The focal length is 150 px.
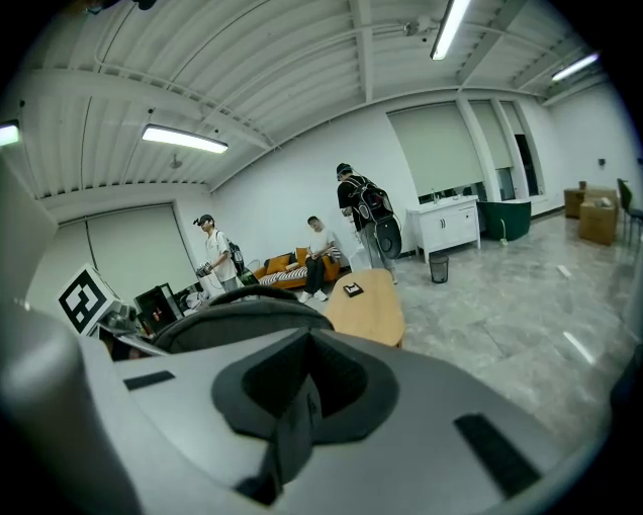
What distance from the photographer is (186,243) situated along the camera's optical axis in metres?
2.292

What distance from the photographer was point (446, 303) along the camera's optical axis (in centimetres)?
112.5

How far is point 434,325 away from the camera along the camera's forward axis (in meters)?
0.978

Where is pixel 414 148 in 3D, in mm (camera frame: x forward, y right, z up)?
(1957, 1507, 1757)

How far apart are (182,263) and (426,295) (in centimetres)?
371.6

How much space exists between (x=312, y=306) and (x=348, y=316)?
1.115 meters

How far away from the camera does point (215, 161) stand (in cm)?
212.0

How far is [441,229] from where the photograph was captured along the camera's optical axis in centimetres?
174.9

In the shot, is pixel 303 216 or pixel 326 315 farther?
pixel 303 216

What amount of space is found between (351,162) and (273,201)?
1511 millimetres

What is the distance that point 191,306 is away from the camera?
209.8 centimetres

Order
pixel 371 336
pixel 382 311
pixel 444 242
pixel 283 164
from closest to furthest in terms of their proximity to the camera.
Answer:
pixel 371 336, pixel 382 311, pixel 444 242, pixel 283 164

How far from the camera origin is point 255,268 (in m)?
3.096

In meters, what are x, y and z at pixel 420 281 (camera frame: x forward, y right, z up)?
(1.590, 1.137, -0.279)

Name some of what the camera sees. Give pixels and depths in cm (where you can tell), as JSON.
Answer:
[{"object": "table", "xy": [368, 301], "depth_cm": 93.5}, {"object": "backpack", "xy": [240, 308]}]

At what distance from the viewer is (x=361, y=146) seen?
2.057 metres

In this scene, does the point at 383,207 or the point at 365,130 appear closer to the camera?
the point at 383,207

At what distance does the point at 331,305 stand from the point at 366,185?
1147 millimetres
